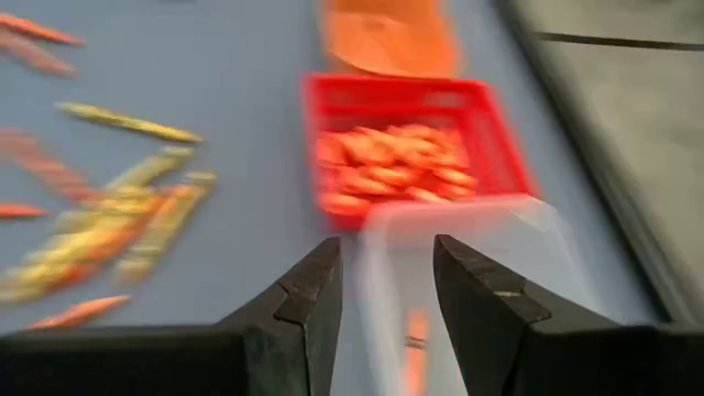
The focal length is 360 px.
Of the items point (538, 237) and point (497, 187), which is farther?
point (497, 187)

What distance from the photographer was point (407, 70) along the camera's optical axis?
361 millimetres

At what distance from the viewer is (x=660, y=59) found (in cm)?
200.9

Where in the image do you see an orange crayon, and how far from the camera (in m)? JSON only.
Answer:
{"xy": [413, 341], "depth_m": 0.234}

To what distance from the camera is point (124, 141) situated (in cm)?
26.6

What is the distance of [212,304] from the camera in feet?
0.739

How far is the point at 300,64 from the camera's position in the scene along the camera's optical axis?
1.119ft

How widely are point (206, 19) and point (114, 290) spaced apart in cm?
26.5

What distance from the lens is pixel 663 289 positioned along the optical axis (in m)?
0.286

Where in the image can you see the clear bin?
(508, 244)

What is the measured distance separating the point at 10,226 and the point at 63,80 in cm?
12.6

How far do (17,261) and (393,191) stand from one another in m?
0.249

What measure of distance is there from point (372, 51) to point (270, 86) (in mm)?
119

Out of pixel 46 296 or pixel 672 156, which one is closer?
pixel 46 296

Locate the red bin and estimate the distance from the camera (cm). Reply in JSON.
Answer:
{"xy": [396, 165], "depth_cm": 29.9}

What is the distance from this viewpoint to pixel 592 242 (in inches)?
12.14

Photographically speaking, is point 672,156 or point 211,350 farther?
point 672,156

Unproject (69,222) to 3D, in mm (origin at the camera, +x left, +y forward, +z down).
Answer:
(186, 230, 16)

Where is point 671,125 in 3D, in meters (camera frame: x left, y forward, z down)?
(-1.570, 1.742, -0.359)

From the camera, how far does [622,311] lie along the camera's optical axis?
0.281m
